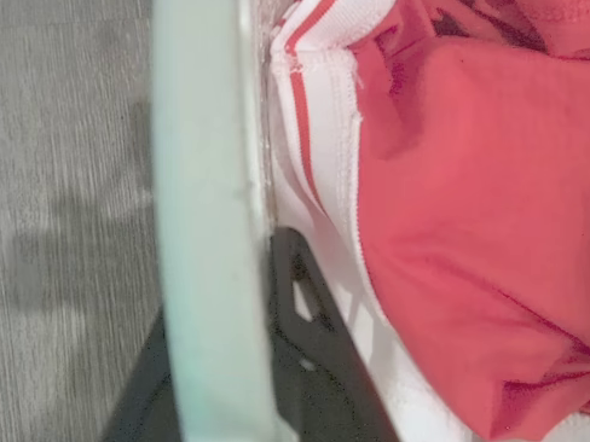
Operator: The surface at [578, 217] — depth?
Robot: approx. 0.164 meters
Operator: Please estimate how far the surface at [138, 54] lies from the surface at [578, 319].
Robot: approx. 0.276 meters
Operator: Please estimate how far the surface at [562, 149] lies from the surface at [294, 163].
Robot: approx. 0.073 meters
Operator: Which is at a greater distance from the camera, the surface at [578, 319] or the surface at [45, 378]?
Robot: the surface at [45, 378]
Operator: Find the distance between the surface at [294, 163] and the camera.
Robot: approx. 0.152 meters
